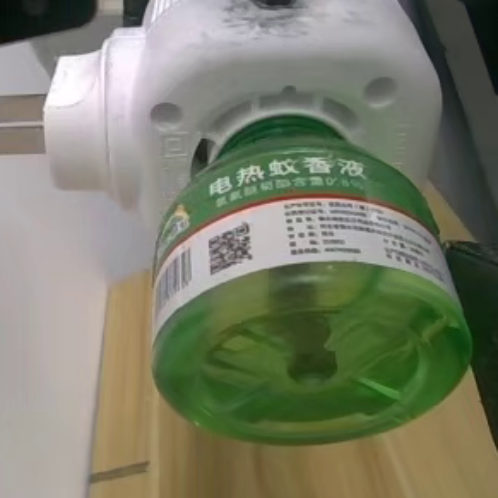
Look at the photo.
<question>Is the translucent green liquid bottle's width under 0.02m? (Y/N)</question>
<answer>N</answer>
